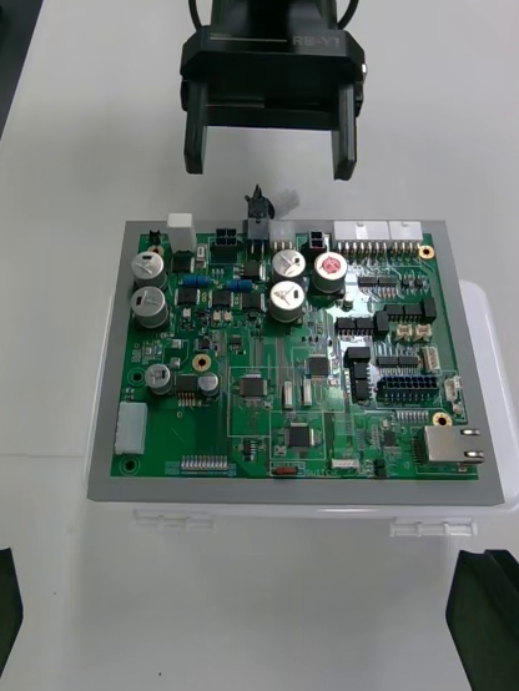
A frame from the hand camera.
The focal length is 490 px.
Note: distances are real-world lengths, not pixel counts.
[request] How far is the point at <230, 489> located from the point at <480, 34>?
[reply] 66.8 centimetres.
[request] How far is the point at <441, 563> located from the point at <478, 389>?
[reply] 18.2 centimetres.
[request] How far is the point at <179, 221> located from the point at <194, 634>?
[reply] 27.9 centimetres.
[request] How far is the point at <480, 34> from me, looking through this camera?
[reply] 61.1 centimetres.
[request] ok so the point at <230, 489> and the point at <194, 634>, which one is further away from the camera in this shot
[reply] The point at <194, 634>.
